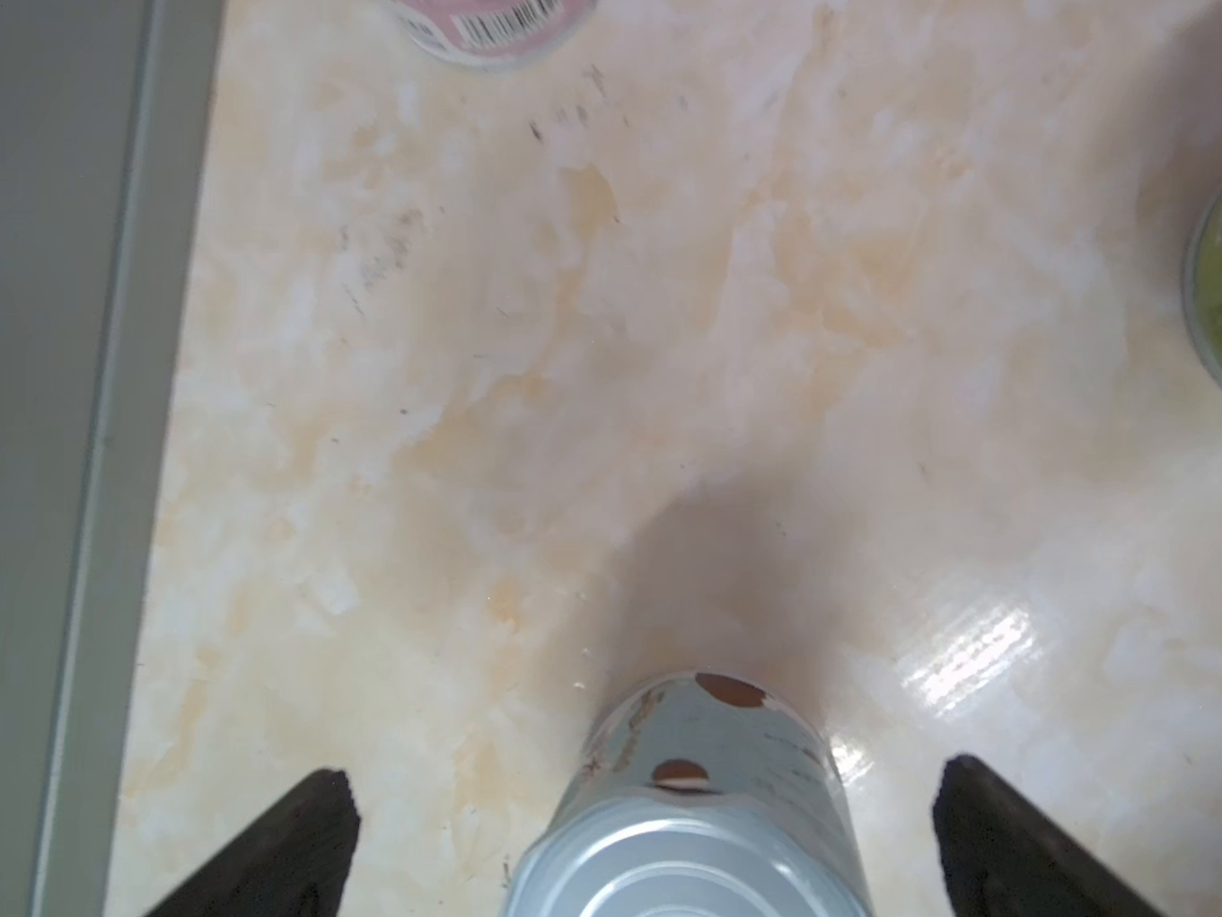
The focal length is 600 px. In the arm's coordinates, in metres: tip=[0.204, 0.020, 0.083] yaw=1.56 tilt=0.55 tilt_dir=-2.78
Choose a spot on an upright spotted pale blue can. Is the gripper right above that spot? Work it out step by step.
Upright spotted pale blue can: pixel (691, 868)
Where the gripper would land: (688, 666)
Offset right in the picture ≈ 0.006 m
Offset up in the picture ≈ -0.020 m
Picture right, in the arm's axes = (cos(yaw), sin(yaw)) = (cos(1.56), sin(1.56)) = (0.011, 1.000)
Picture up, in the arm's axes = (-sin(yaw), cos(yaw)) = (-1.000, 0.011)
Move = offset right * picture right + offset up * picture up = 0.006 * (0.011, 1.000) + (-0.020) * (-1.000, 0.011) = (0.020, 0.006) m
Goal = tip + move = (0.204, 0.020) + (0.020, 0.006) = (0.224, 0.026) m
Distance to move = sqrt(0.020^2 + 0.006^2) = 0.021 m
Lined up (within 0.02 m)? 0.021 >= 0.02, so no
